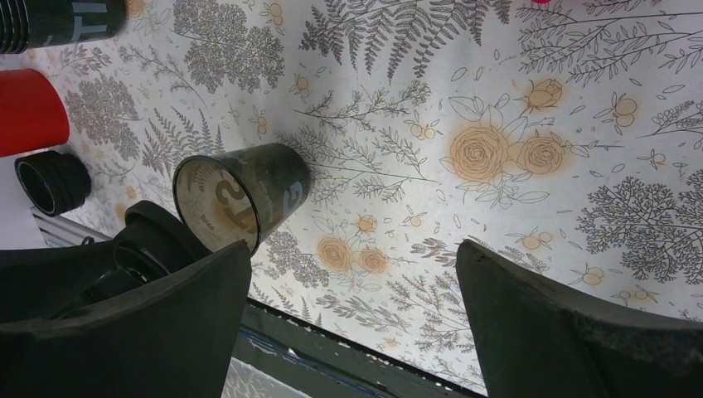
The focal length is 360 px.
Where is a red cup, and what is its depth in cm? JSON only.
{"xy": [32, 112], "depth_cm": 45.9}
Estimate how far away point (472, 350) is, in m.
0.33
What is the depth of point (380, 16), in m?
0.25
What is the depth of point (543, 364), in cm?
8.1
